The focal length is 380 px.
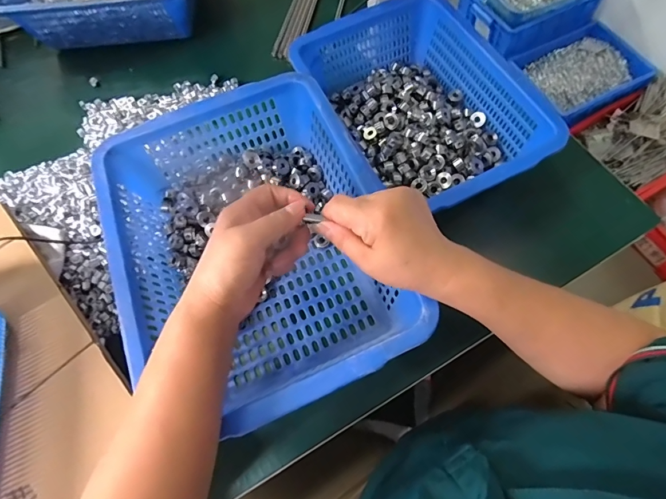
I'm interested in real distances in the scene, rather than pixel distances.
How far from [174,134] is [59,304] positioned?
230mm

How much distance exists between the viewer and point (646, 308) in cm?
92.8

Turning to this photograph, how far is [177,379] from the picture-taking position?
273 millimetres

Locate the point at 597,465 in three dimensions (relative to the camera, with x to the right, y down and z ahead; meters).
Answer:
(0.152, 0.125, 0.208)

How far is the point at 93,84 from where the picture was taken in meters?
0.641

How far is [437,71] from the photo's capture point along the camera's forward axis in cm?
56.1

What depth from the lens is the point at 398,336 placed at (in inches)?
12.70

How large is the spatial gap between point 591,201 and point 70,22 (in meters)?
0.823

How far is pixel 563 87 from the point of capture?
1.357 meters

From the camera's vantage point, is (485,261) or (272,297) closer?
(485,261)

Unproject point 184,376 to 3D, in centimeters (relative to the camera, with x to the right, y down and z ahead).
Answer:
(-10.6, 9.2, 27.5)

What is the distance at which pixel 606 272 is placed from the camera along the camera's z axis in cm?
118.5

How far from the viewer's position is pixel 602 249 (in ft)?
1.455

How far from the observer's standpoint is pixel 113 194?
42.3 cm

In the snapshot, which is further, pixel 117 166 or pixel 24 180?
pixel 24 180

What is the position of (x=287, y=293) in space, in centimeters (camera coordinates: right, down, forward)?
(-5.5, 5.4, 46.2)

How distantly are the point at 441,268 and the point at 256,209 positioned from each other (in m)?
0.164

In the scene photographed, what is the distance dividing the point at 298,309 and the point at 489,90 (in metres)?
0.373

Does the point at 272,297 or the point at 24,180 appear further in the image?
the point at 24,180

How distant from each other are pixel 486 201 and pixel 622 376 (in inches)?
11.36

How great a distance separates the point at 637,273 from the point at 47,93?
5.165ft

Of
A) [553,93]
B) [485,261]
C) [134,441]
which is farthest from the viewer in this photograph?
[553,93]

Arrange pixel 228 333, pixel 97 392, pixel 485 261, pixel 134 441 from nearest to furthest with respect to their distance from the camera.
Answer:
pixel 134 441 → pixel 228 333 → pixel 485 261 → pixel 97 392
